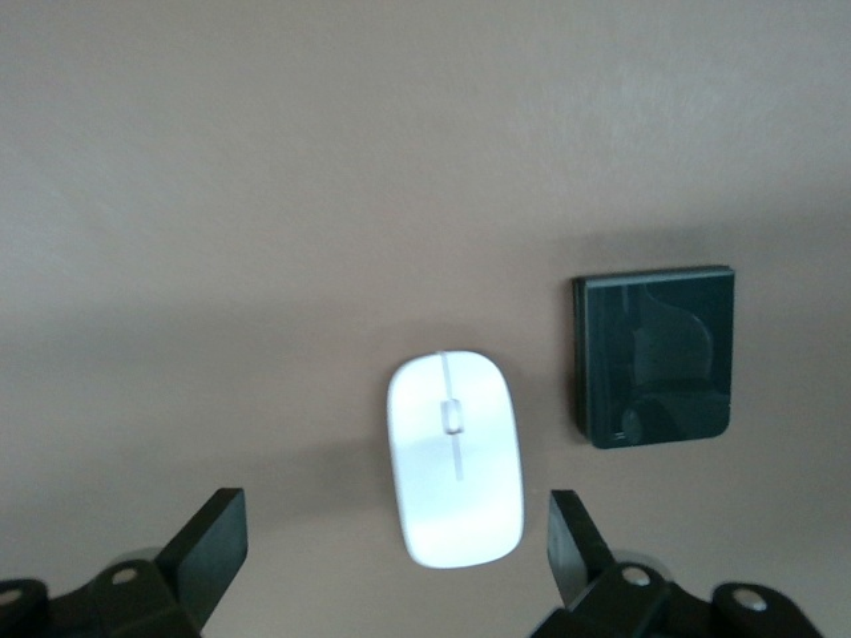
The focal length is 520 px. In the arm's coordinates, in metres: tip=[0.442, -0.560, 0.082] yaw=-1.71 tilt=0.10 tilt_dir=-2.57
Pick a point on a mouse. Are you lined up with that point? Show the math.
Mouse: pixel (450, 411)
Spot straight below the gripper: (396, 437)
Error right in the picture: about 0.025 m
Error up in the picture: about 0.012 m
Picture right, in the arm's axes = (cos(yaw), sin(yaw)) = (cos(-1.71), sin(-1.71)) = (-0.139, -0.990)
Picture up, in the arm's axes = (-sin(yaw), cos(yaw)) = (0.990, -0.139)
Move = error right * picture right + error up * picture up = 0.025 * (-0.139, -0.990) + 0.012 * (0.990, -0.139) = (0.008, -0.026) m
Target = tip + move = (0.442, -0.560) + (0.008, -0.026) = (0.450, -0.586) m
Distance to move = sqrt(0.008^2 + (-0.026)^2) = 0.027 m
Lined up (within 0.02 m)? 0.027 >= 0.02, so no
